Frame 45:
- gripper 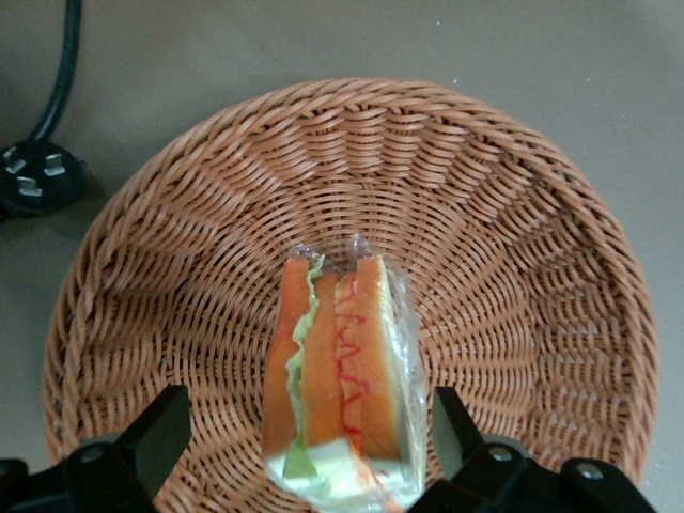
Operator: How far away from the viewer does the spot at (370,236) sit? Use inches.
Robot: 9.1 inches
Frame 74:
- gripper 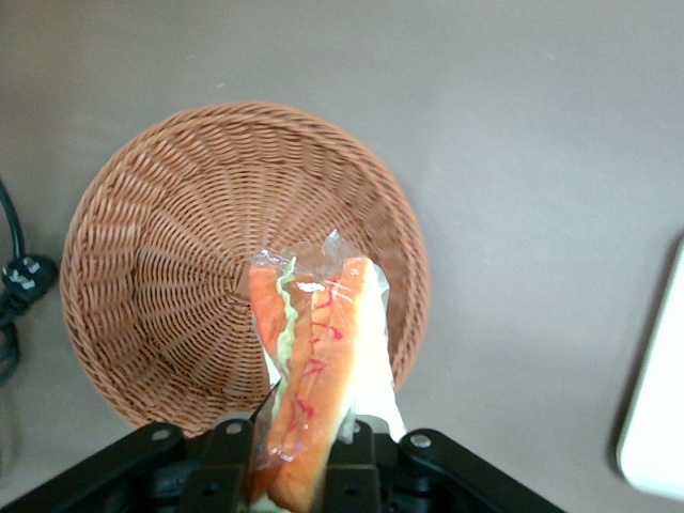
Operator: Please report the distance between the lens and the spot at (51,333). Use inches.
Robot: 15.0 inches
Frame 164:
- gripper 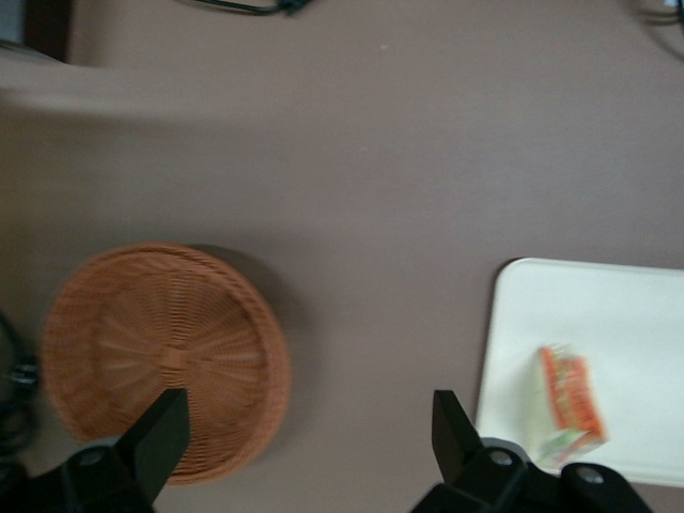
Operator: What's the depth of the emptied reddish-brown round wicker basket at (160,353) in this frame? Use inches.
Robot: 20.1 inches
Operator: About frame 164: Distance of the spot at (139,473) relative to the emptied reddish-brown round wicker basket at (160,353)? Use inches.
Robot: 17.1 inches
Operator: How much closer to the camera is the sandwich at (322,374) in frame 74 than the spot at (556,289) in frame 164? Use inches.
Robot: 14.3 inches
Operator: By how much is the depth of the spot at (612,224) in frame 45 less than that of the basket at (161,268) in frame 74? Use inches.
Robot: 6.3 inches
